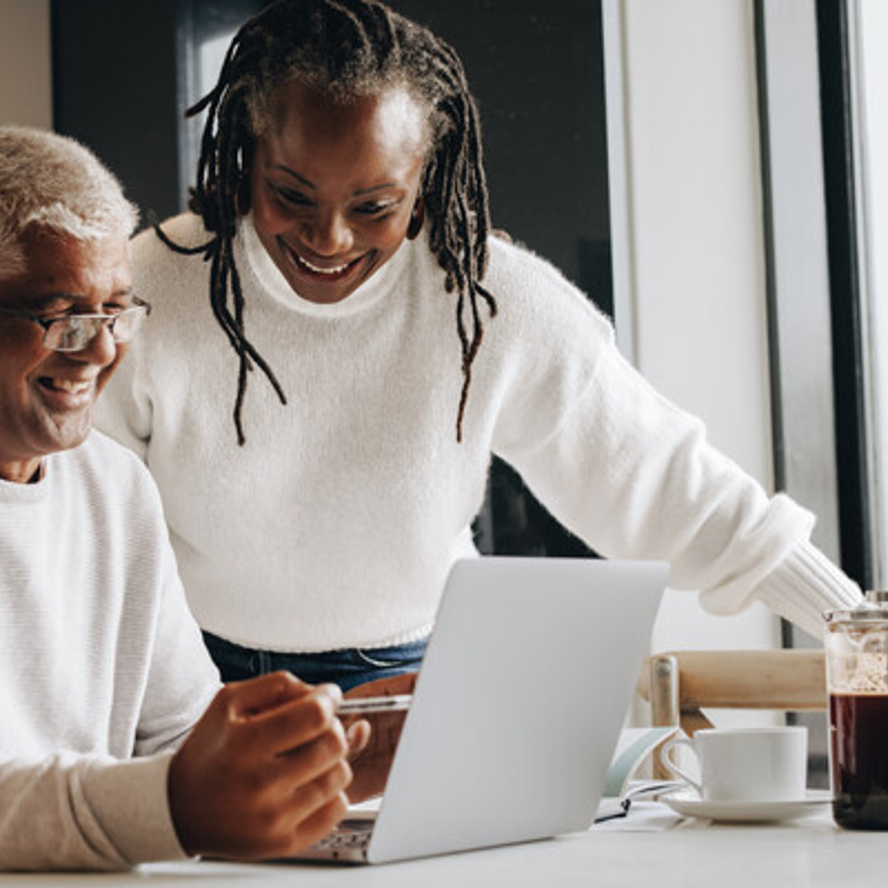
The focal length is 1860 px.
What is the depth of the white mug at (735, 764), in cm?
121.4
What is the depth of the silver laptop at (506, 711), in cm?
105.4
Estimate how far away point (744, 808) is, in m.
1.18
